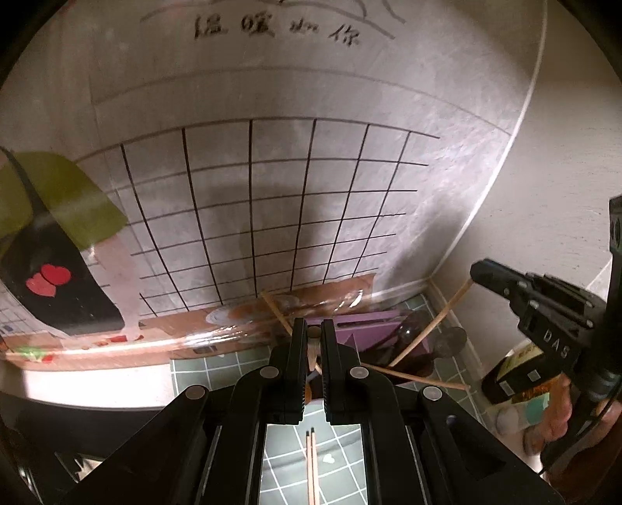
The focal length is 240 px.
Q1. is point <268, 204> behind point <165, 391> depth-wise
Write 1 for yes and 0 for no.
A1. 0

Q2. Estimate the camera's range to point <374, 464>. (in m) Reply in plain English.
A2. Roughly 0.041 m from the viewpoint.

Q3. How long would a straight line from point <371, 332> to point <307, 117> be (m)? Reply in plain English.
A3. I'd say 0.245 m.

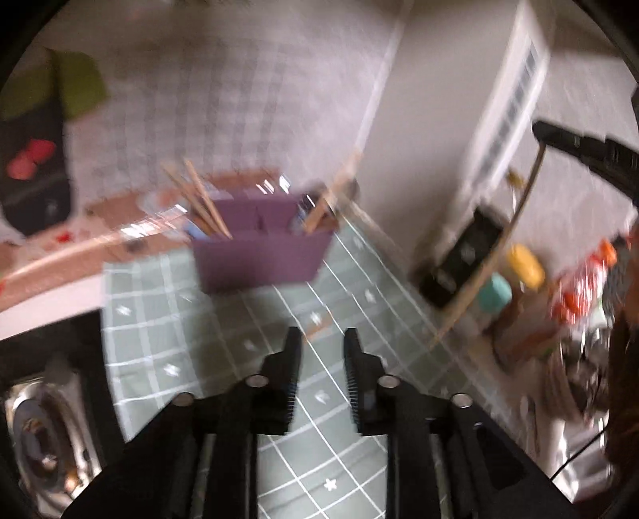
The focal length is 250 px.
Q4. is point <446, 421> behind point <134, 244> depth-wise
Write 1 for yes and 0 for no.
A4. 0

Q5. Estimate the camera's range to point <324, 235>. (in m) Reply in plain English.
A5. Roughly 0.305 m from the viewpoint.

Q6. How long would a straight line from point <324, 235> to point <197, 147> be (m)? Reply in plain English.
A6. I'd say 0.208 m.

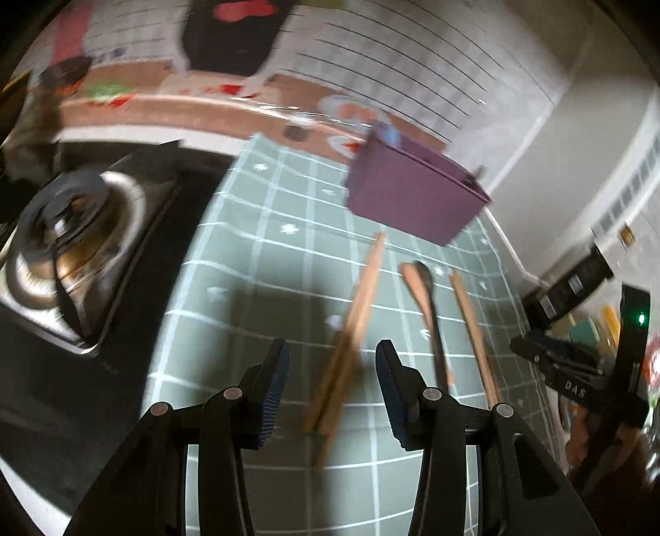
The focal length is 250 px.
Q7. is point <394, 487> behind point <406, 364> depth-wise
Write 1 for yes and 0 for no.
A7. 0

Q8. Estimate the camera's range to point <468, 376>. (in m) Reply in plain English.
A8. Roughly 0.229 m from the viewpoint.

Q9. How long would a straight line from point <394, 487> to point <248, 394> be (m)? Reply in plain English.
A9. I'd say 0.151 m.

